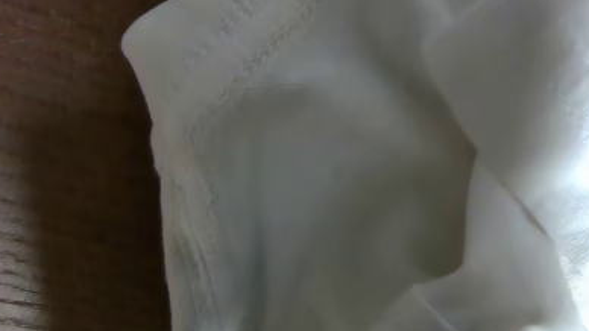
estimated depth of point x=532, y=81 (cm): 8.1
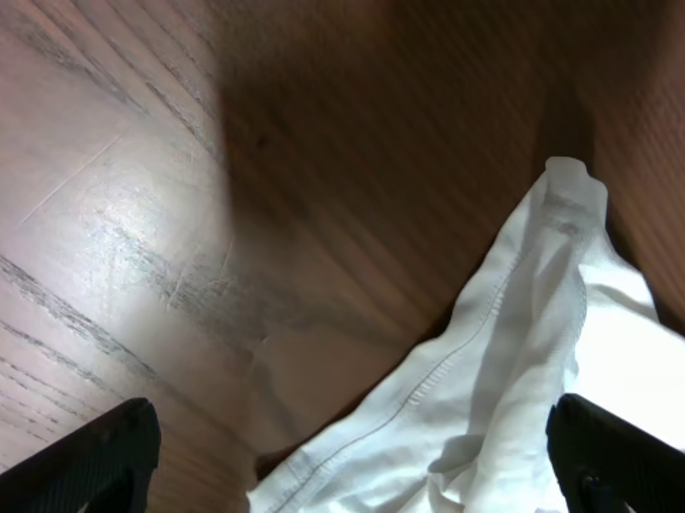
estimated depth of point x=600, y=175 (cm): 17.1
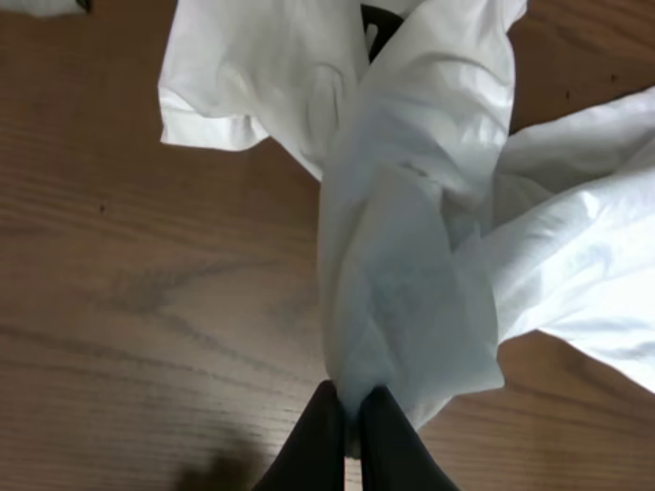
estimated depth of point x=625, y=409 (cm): 31.1
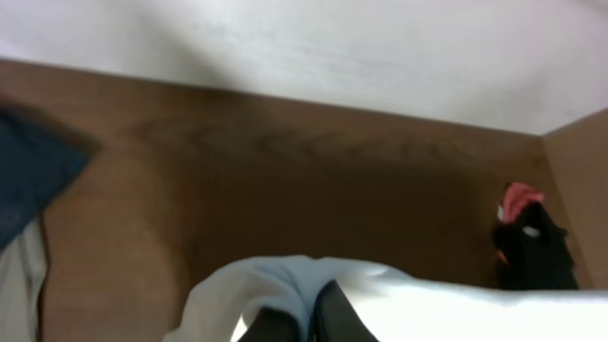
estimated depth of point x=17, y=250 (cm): 37.0
